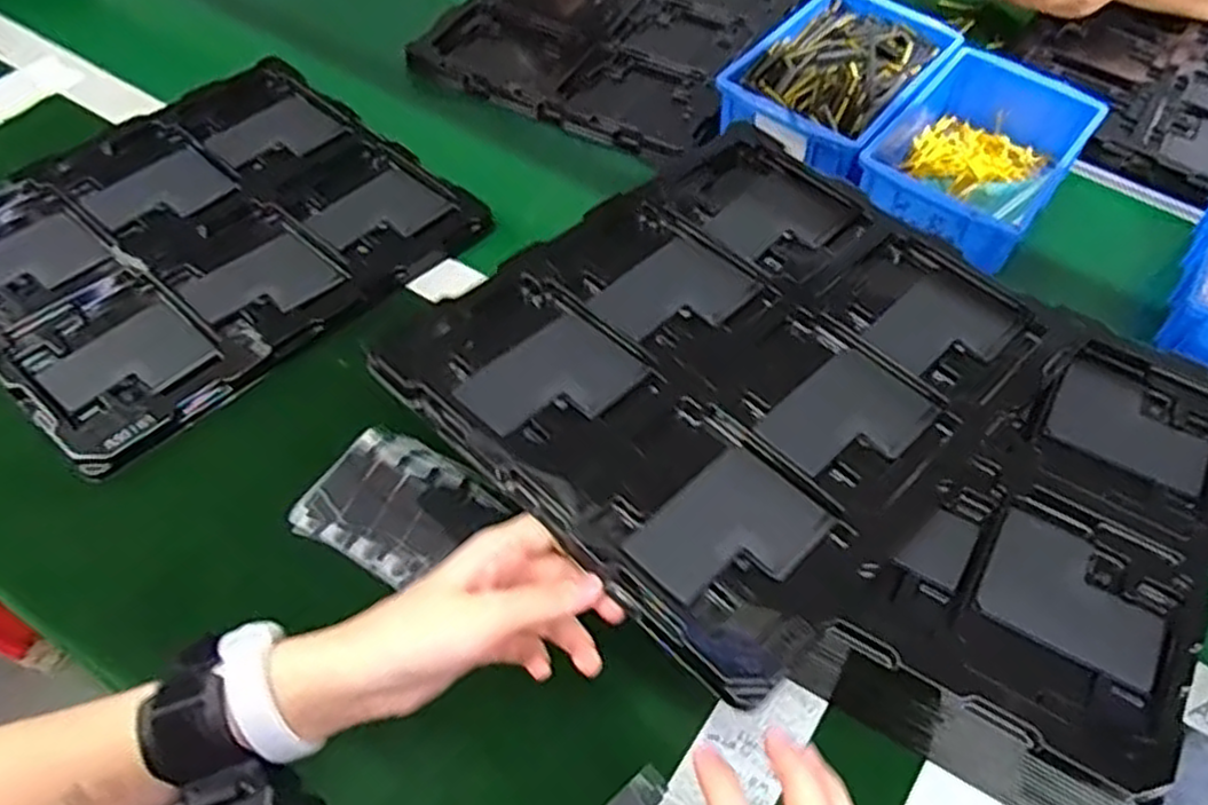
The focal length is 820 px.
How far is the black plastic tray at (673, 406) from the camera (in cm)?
47.8
